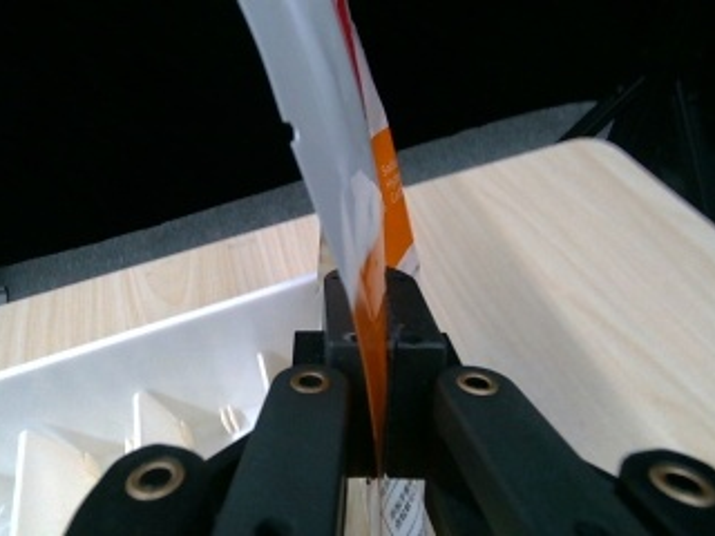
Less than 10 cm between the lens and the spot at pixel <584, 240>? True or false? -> False.
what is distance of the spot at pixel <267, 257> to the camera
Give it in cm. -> 34.2 cm, roughly.
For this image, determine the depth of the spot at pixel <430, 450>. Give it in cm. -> It's roughly 7.9 cm from the lens.
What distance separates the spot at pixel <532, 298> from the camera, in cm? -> Looks like 30.9 cm.
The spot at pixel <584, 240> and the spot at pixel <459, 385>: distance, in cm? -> I get 30.1 cm.
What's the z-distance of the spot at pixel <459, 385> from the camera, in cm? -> I'd say 7.2 cm.
